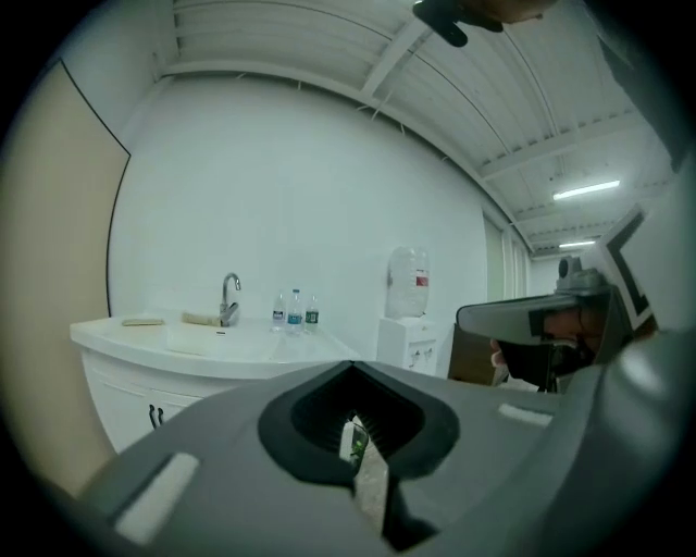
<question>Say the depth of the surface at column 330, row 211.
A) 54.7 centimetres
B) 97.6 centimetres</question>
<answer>B</answer>
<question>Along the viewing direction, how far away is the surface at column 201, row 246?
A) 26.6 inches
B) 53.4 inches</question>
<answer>A</answer>
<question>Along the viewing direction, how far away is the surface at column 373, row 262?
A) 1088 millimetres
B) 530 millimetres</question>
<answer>A</answer>
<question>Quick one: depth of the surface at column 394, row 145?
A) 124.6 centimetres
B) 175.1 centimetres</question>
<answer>A</answer>
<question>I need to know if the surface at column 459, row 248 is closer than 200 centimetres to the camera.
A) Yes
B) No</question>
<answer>A</answer>
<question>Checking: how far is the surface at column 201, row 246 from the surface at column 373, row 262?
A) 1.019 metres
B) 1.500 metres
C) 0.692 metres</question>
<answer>A</answer>
